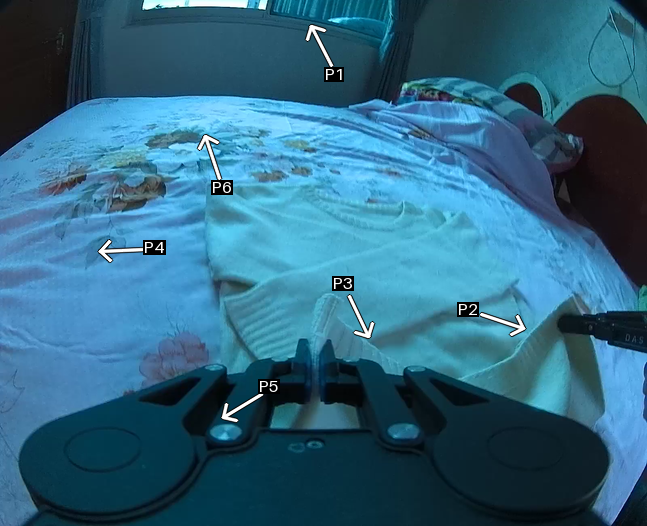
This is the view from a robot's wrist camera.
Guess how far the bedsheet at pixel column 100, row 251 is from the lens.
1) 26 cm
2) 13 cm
1)
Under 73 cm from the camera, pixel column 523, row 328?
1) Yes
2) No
1)
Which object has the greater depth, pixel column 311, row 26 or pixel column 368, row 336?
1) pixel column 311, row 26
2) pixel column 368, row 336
1)
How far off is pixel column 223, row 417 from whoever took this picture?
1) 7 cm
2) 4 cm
1)
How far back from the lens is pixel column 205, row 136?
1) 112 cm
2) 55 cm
2)
